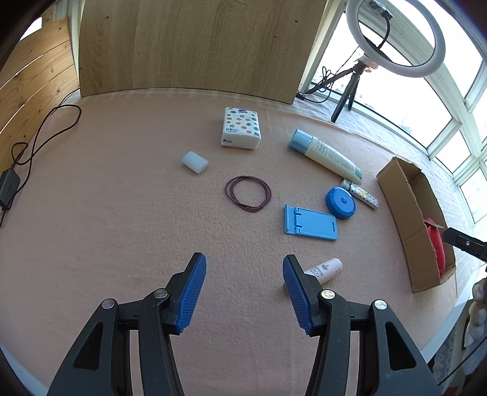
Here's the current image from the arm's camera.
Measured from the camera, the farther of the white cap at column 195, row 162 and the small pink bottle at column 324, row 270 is the white cap.
